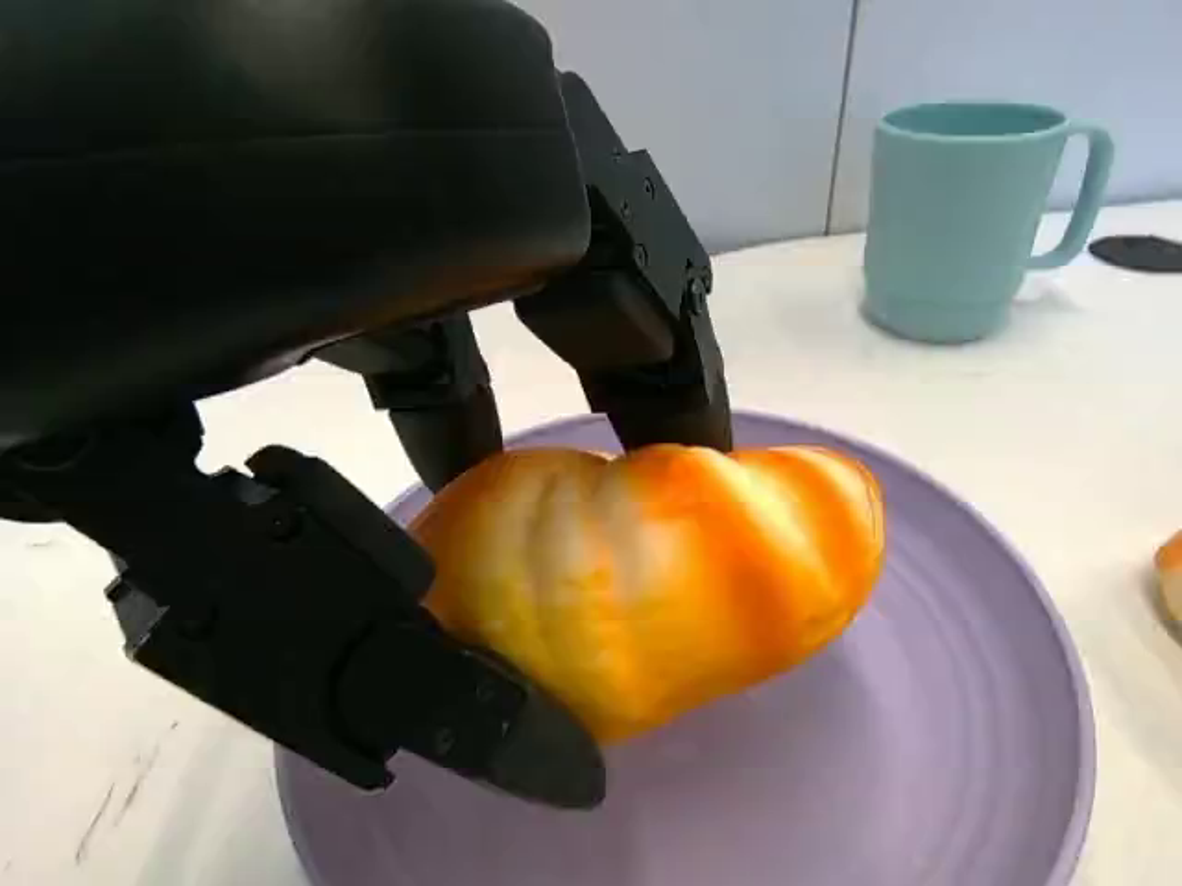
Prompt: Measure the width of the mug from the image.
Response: Roughly 10.0 cm

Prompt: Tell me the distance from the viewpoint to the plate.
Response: Roughly 17.2 cm

